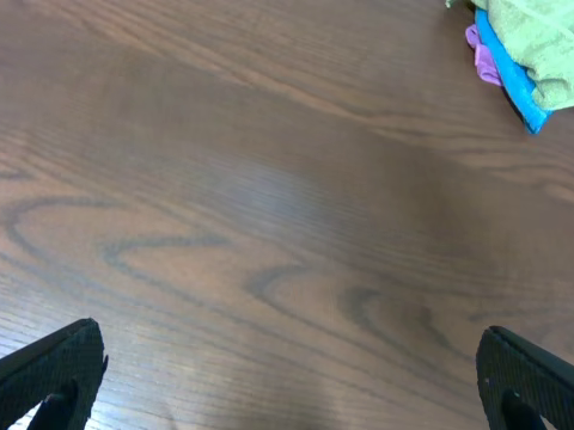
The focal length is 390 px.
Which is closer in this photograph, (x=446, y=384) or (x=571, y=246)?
(x=446, y=384)

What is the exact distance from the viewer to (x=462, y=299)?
400 millimetres

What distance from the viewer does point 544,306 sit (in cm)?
41.3

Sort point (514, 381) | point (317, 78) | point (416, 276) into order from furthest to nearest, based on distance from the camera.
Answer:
point (317, 78) → point (416, 276) → point (514, 381)

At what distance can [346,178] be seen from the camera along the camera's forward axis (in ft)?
1.392

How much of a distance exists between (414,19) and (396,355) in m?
0.434

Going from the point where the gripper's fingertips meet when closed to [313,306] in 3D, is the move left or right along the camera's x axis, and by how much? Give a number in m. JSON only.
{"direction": "right", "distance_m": 0.026}

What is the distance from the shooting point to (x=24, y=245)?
348mm

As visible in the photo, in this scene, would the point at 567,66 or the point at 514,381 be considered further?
the point at 567,66

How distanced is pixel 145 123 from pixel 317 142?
18.5cm

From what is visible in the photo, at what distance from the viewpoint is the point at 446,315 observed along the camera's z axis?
1.286ft

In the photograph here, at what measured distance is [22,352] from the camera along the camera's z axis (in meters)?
0.073

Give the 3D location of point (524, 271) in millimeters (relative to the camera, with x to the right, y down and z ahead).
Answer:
(261, 62, 423)

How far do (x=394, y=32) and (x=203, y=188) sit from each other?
0.331 metres

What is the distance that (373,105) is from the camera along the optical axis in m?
0.463

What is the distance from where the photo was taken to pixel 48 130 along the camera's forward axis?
15.19 inches

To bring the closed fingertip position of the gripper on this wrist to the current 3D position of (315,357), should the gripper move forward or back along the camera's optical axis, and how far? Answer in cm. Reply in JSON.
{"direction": "forward", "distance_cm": 26.3}

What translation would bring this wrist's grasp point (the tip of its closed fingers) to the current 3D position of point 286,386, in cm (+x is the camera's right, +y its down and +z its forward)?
(0.0, 11.8, 25.1)

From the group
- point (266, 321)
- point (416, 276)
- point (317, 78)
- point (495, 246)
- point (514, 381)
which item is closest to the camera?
point (514, 381)

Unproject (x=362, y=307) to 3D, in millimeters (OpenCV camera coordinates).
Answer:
(74, 91, 380)

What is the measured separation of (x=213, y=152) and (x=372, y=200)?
0.178 meters

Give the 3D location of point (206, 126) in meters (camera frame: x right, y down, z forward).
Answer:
(-0.087, -0.096, 0.417)

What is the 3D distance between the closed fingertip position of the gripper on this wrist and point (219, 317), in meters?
0.274

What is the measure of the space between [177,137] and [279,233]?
0.483 ft

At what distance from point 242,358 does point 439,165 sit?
0.305 meters

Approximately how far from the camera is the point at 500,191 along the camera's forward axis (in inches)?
17.83

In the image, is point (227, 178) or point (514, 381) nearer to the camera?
point (514, 381)
